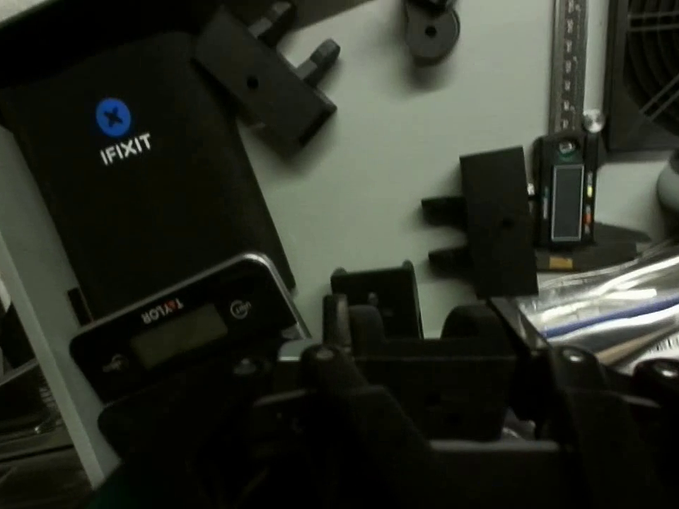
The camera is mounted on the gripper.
0.17m: is the surface at (x=365, y=32) farther than that from the camera? (Y/N)
Y
0.3m: is the surface at (x=457, y=374) farther than that from the camera? (Y/N)
N
0.61m: is the surface at (x=348, y=75) farther than that from the camera? (Y/N)
N
0.4m: is the surface at (x=375, y=283) farther than that from the camera? (Y/N)
N
0.4m: is the surface at (x=117, y=186) farther than that from the camera? (Y/N)
N
0.5m: is the surface at (x=234, y=104) farther than that from the camera? (Y/N)
N
In this photo, does the surface at (x=338, y=153) lie less than 0.8m from the point the shot was taken from? (Y/N)
Y
Find the real distance, not the image one, between the surface at (x=234, y=104) and the surface at (x=117, y=186). Use meters. A rough figure will do.
0.09
